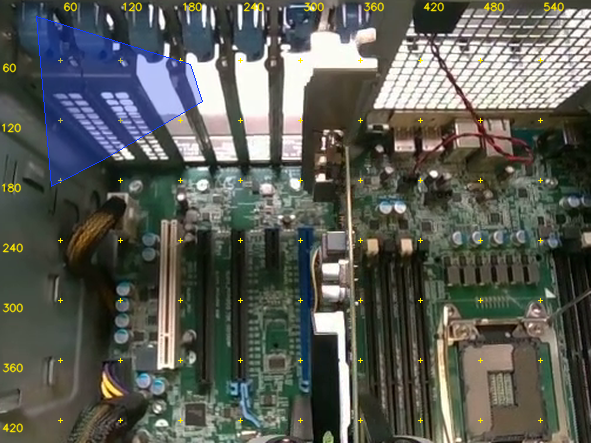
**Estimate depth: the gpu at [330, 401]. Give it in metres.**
0.119 m.

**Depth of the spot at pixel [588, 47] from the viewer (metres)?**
0.216 m.

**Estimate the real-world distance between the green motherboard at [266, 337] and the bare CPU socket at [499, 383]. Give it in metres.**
0.144 m.

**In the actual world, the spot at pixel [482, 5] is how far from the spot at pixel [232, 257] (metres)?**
0.185 m.

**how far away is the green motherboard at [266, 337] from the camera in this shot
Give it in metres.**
0.274 m.

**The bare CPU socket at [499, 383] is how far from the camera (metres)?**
0.273 m.

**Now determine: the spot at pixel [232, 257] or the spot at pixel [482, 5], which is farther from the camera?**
The spot at pixel [232, 257].

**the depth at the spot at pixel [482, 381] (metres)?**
0.271 m.

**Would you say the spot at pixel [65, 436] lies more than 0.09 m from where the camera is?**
Yes.

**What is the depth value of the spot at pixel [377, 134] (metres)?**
0.286 m.

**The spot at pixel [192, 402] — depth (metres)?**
0.264 m.

